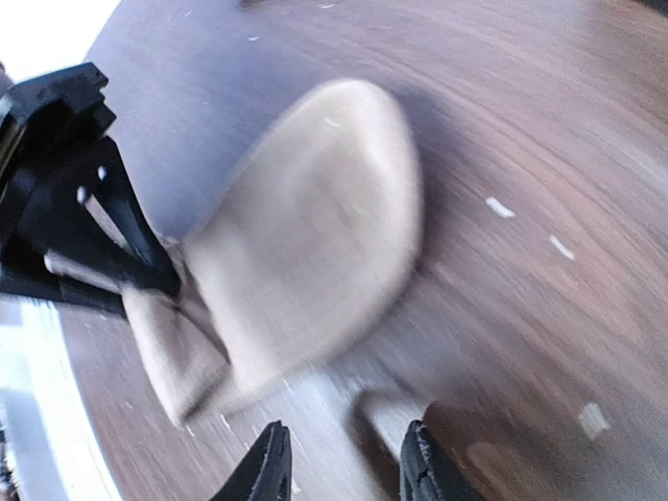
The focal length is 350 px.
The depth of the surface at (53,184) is 8.7 centimetres.
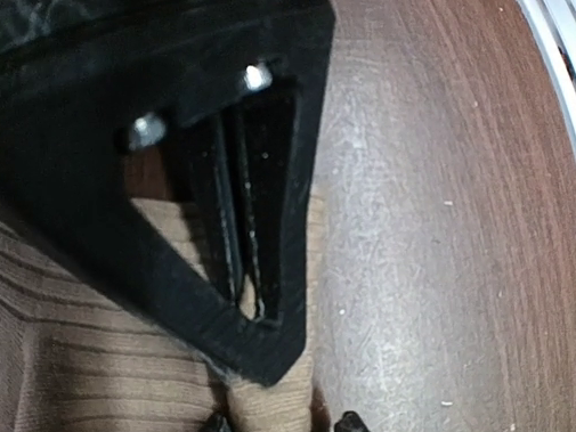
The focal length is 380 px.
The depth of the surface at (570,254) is 12.3 centimetres.
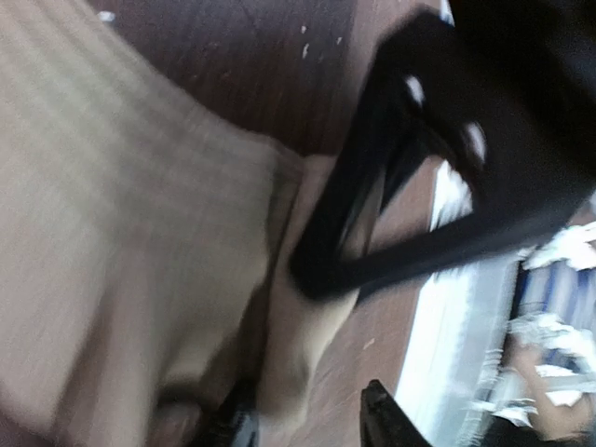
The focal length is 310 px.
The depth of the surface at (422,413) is 23.3 centimetres.
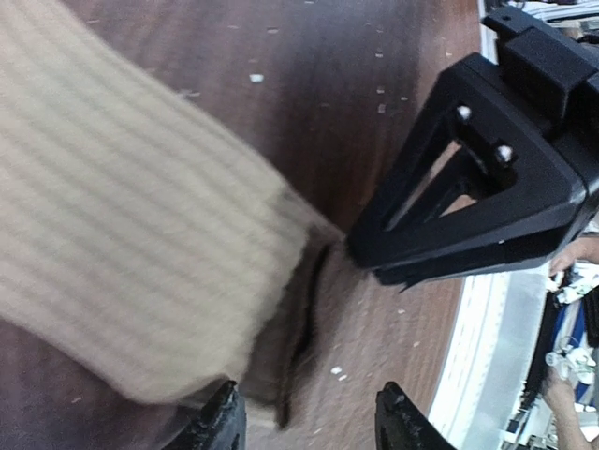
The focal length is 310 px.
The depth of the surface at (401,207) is 11.1 centimetres.
